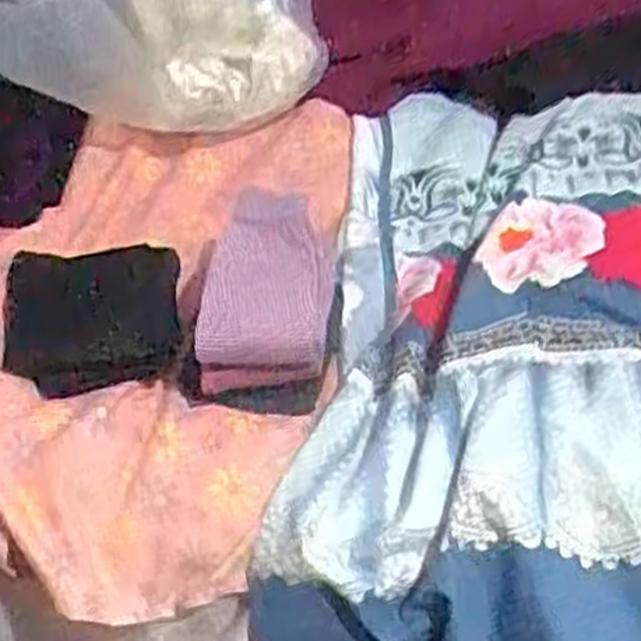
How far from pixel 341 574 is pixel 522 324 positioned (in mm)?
203

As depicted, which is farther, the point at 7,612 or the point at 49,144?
the point at 49,144

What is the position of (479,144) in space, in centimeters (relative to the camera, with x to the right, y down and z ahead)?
(12.0, -13.2, 81.1)

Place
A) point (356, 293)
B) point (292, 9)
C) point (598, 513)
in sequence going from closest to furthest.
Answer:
point (598, 513) < point (356, 293) < point (292, 9)

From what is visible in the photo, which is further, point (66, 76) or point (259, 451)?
point (66, 76)

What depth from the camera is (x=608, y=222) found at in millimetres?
707

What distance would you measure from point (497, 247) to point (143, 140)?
285 mm

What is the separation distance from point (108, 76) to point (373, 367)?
29.4 cm

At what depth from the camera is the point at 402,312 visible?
701 mm

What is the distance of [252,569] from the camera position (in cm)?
60.3

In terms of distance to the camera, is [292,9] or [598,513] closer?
[598,513]

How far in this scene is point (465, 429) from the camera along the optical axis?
62.2cm

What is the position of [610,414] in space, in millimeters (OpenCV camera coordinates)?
(173, 57, 623)

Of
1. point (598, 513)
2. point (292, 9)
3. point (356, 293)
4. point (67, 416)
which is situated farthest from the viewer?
point (292, 9)

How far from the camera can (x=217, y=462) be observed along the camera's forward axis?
0.63m

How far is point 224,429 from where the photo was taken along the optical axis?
0.64 meters

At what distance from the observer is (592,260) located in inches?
27.02

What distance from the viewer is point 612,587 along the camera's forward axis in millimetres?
574

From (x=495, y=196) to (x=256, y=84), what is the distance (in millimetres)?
202

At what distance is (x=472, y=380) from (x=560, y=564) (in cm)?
12.8

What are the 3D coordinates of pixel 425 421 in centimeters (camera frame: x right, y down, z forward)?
(6.4, 6.2, 63.2)

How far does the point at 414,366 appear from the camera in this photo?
0.66 metres
